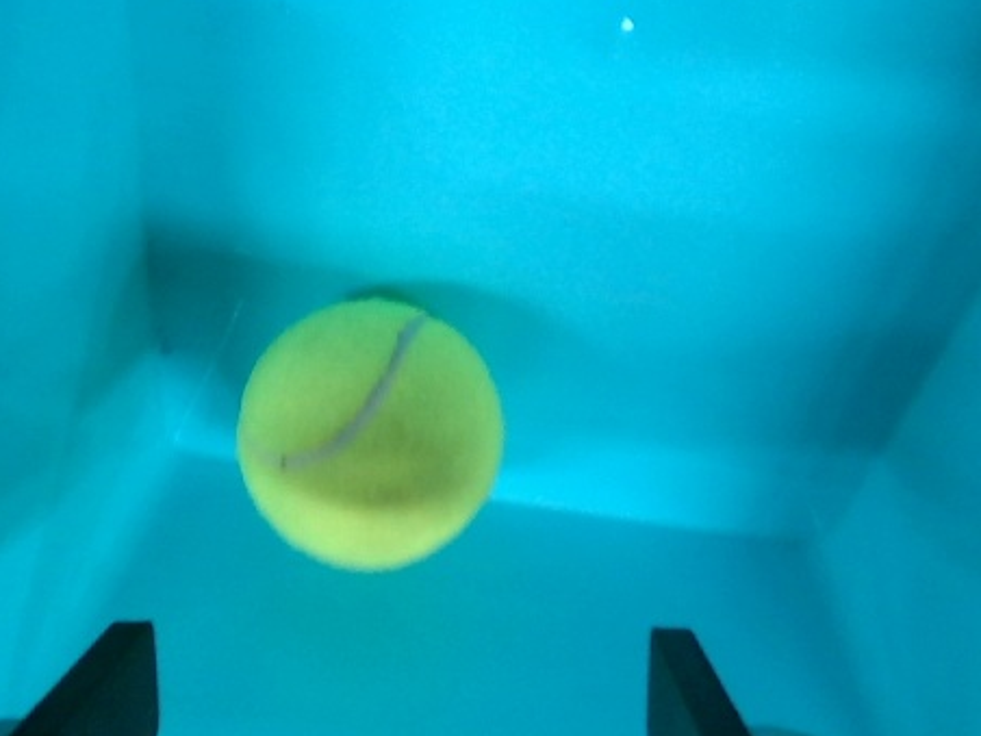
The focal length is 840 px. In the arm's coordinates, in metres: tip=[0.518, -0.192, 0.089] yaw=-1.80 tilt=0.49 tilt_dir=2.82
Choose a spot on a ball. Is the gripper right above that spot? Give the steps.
Ball: pixel (370, 417)
Where the gripper would land: (424, 507)
Error right in the image ≈ -0.013 m
Error up in the image ≈ 0.019 m
Image right, in the arm's axes = (cos(yaw), sin(yaw)) = (cos(-1.80), sin(-1.80)) = (-0.227, -0.974)
Image up, in the arm's axes = (-sin(yaw), cos(yaw)) = (0.974, -0.227)
Move = error right * image right + error up * image up = -0.013 * (-0.227, -0.974) + 0.019 * (0.974, -0.227) = (0.021, 0.008) m
Target = tip + move = (0.518, -0.192) + (0.021, 0.008) = (0.539, -0.184) m
Distance to move = sqrt(0.021^2 + 0.008^2) = 0.022 m
Lined up (within 0.02 m)? 0.022 >= 0.02, so no
